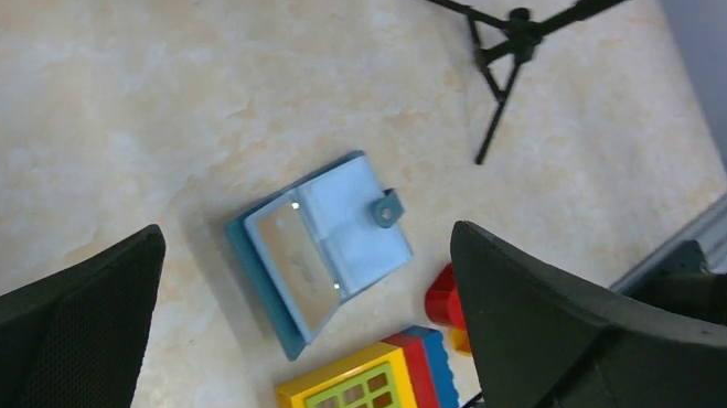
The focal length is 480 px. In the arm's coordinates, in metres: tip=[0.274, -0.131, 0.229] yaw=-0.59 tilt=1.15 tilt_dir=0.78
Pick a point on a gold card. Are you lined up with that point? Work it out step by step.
Gold card: at (280, 226)
Spot straight below the gripper: (189, 264)
Offset right in the picture ~ 0.059 m
Offset up in the picture ~ 0.027 m
Picture right, in the arm's axes = (cos(yaw), sin(yaw)) = (cos(-0.59), sin(-0.59)) = (0.831, -0.556)
Picture up, in the arm's axes = (-sin(yaw), cos(yaw)) = (0.556, 0.831)
Move = offset right * picture right + offset up * picture up = 0.059 * (0.831, -0.556) + 0.027 * (0.556, 0.831) = (0.064, -0.010) m
Goal = tip + move = (0.274, -0.131) + (0.064, -0.010) = (0.338, -0.141) m
Distance to move = sqrt(0.064**2 + (-0.010)**2) = 0.065 m
Lined up (within 0.02 m)? 0.065 >= 0.02, so no
